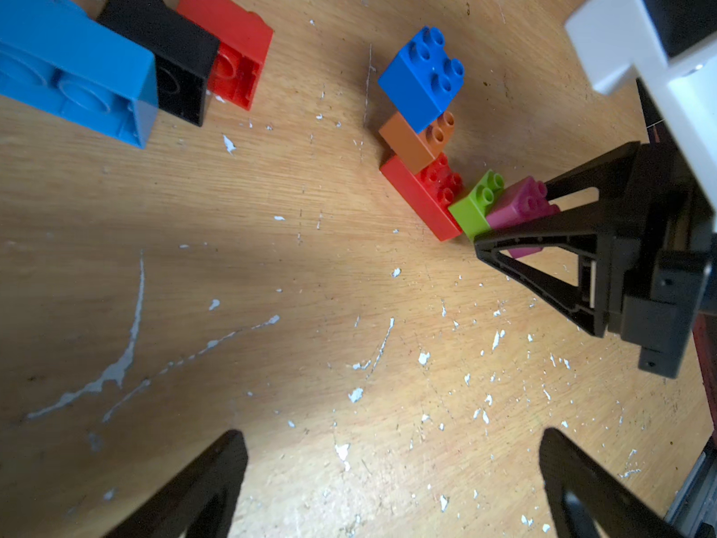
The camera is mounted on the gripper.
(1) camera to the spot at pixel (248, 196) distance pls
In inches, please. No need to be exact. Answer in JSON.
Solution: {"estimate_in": 6}
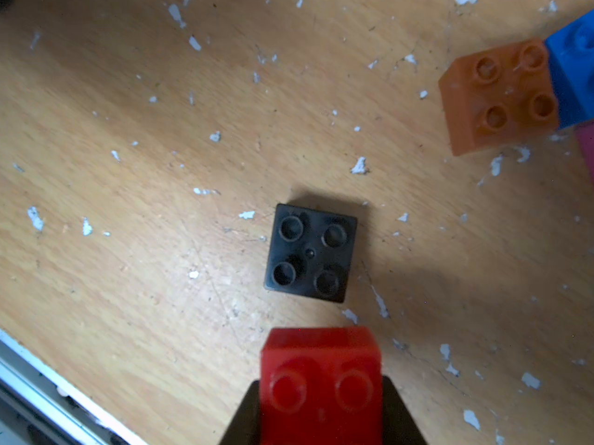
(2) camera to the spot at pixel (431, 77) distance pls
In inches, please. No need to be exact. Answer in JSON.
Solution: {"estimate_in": 5}
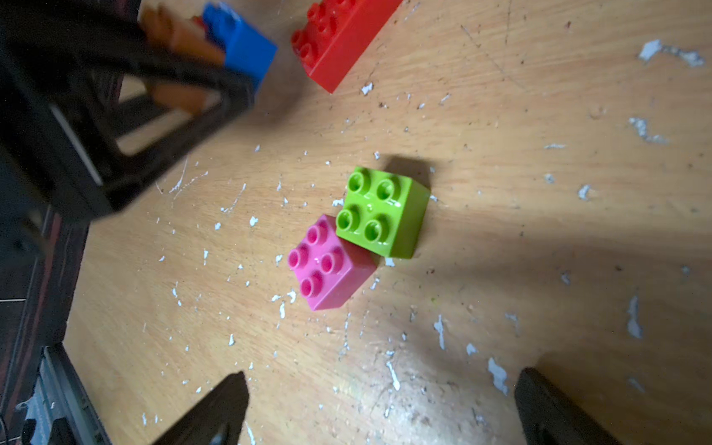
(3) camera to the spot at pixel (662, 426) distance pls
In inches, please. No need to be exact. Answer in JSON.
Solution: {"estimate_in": 3}
